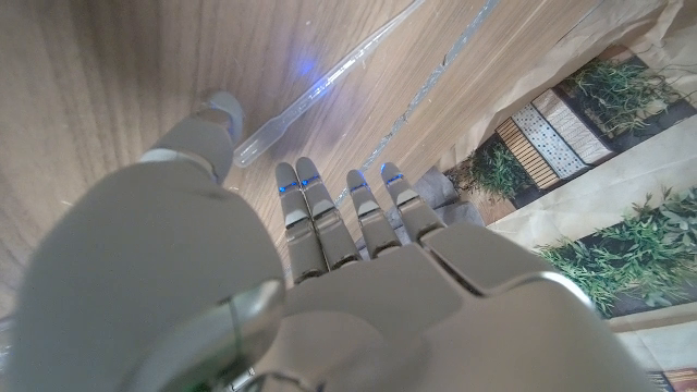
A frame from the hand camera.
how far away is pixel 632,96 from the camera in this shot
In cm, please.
It's 31.6 cm away.
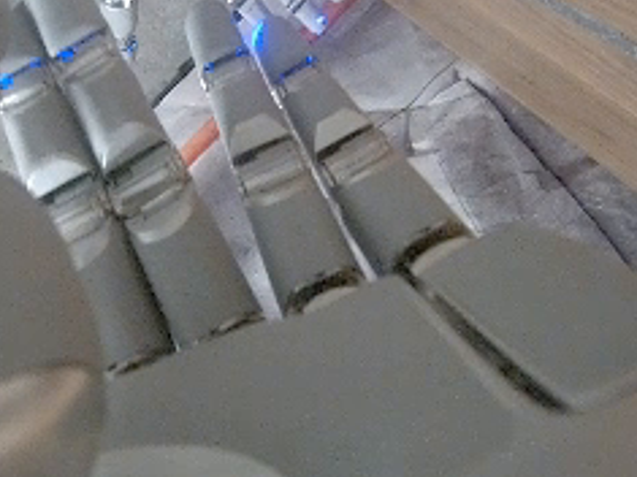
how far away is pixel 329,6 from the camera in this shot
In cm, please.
It's 40.8 cm away.
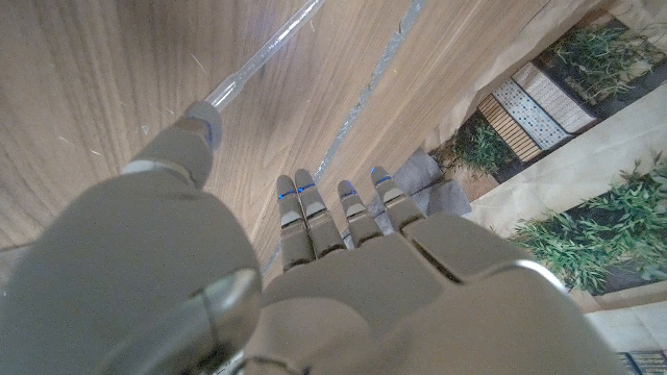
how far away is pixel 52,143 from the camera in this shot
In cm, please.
It's 14.9 cm away.
